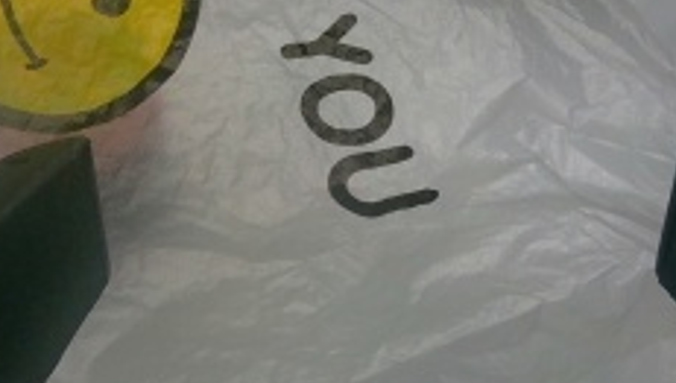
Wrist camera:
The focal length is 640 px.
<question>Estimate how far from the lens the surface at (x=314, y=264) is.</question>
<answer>222 millimeters.</answer>
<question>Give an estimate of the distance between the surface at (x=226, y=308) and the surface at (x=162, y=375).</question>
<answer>30 millimeters.</answer>
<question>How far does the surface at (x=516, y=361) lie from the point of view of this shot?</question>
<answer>226 millimeters.</answer>
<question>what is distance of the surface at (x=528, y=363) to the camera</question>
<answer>227 millimeters.</answer>
